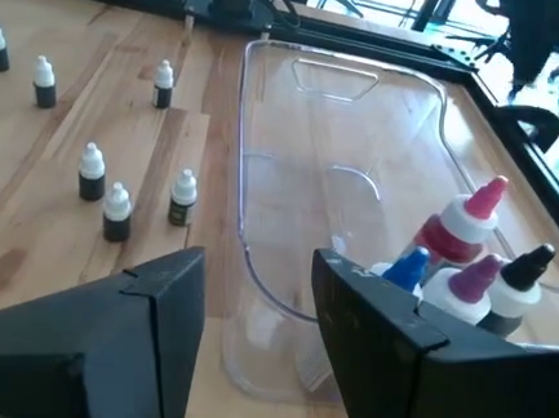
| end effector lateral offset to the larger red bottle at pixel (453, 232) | 4.9 in right |
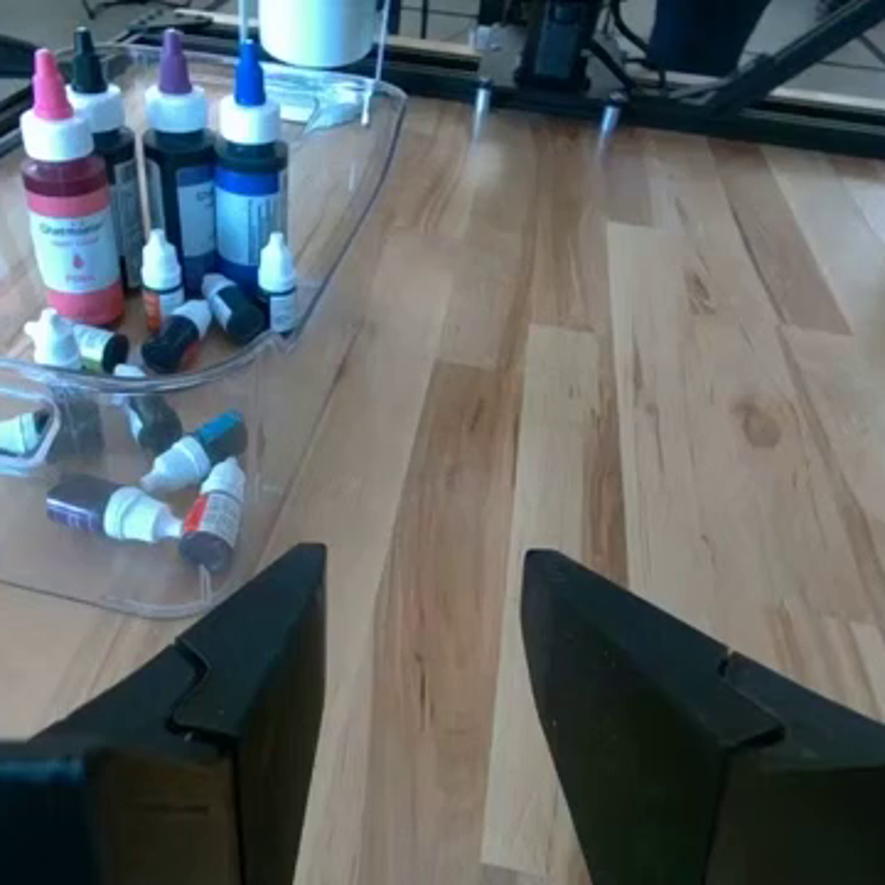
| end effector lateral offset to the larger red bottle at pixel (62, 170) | 5.4 in left |
